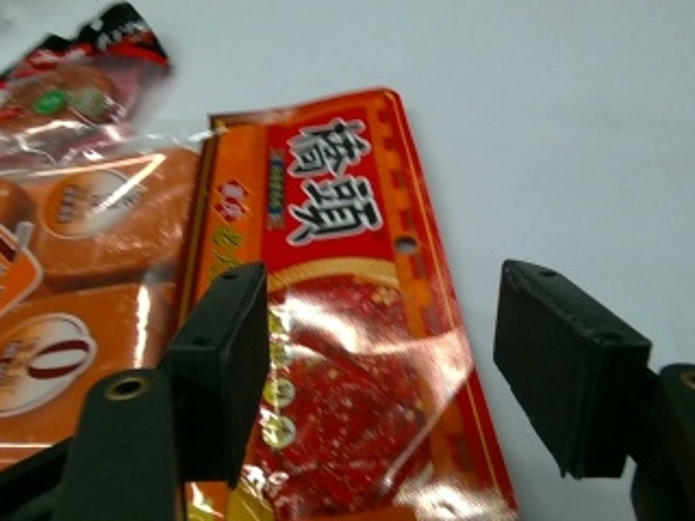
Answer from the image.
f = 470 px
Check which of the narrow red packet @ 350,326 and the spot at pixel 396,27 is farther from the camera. The spot at pixel 396,27
